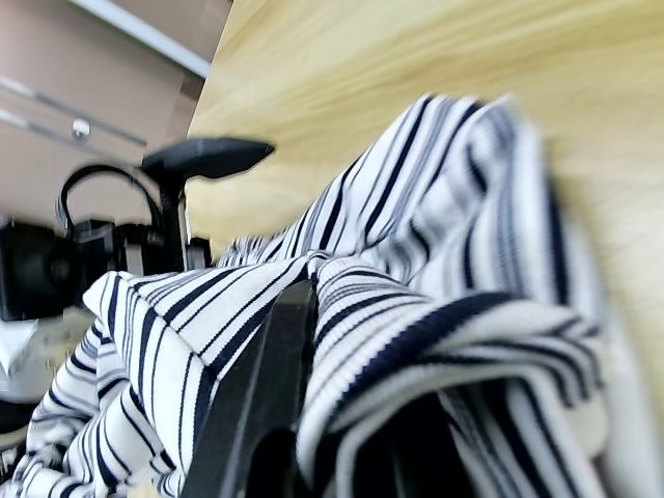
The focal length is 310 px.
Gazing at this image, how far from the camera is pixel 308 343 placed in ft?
0.219

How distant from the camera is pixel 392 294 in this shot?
8.2 cm

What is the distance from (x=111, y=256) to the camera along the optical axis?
0.580 feet

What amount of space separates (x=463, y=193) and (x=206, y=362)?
0.090 metres

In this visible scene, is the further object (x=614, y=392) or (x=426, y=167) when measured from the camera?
(x=426, y=167)

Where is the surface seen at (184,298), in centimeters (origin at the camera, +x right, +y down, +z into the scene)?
(-4.9, 1.1, 10.5)

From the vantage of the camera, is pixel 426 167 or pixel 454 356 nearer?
pixel 454 356

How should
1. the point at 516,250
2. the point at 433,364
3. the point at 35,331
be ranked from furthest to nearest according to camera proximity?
1. the point at 35,331
2. the point at 516,250
3. the point at 433,364

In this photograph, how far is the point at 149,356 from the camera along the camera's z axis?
9.8 cm

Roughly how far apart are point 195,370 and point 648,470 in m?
0.103

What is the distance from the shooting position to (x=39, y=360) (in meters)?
0.206

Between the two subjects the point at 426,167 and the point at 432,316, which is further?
the point at 426,167

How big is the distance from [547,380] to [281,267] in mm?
88

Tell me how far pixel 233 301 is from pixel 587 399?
0.095 meters

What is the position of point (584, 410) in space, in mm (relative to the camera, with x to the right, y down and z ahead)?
(58, 33, 72)

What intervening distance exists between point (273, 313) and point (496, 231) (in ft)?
0.218

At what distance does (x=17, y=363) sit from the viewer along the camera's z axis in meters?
0.198

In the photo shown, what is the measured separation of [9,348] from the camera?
19.6 cm

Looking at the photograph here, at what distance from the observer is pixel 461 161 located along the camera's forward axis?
103 millimetres

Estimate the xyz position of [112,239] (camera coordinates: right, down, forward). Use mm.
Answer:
(-123, -15, 177)

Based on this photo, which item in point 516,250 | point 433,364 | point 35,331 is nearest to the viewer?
point 433,364

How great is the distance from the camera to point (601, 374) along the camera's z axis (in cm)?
7.2

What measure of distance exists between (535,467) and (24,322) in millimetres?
220
